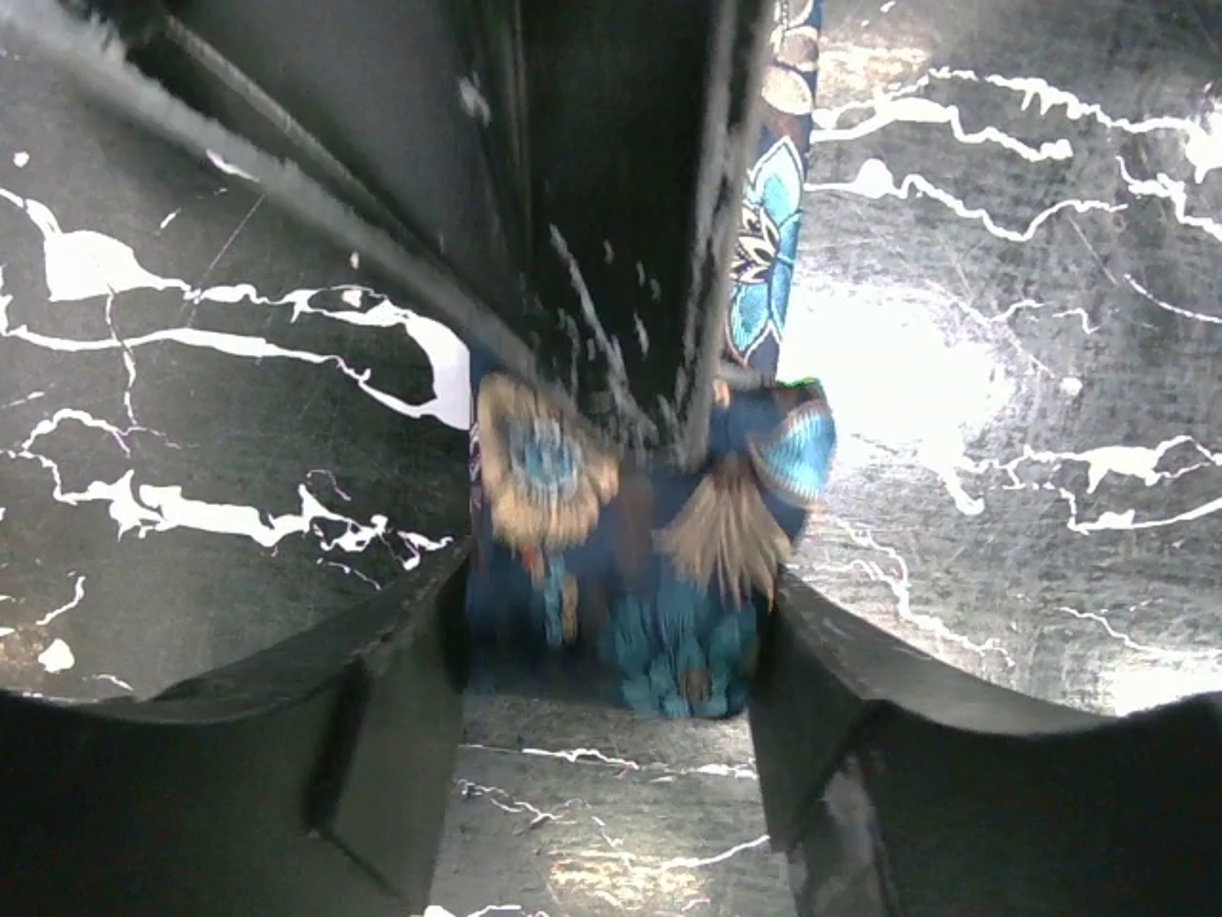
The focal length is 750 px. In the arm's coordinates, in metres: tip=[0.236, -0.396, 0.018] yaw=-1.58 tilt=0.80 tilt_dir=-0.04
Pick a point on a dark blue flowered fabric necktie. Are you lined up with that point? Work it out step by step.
Dark blue flowered fabric necktie: at (621, 583)
Going straight down, the gripper lands at: (604, 562)
Gap right in the picture ≈ 0.002 m
Gap up in the picture ≈ 0.005 m (measured parallel to the ground, though from here the point appears below the landing spot)
Picture right, in the arm's axes = (cos(yaw), sin(yaw)) = (cos(-1.58), sin(-1.58)) = (-0.009, -1.000)
Picture up, in the arm's axes = (-sin(yaw), cos(yaw)) = (1.000, -0.009)
Move = gap right × picture right + gap up × picture up = 0.002 × (-0.009, -1.000) + 0.005 × (1.000, -0.009) = (0.005, -0.002) m
New position = tip + move = (0.236, -0.396) + (0.005, -0.002) = (0.241, -0.398) m
Distance to move = √(0.005² + (-0.002)²) = 0.005 m
Lined up (within 0.02 m)? 0.005 < 0.02, so yes
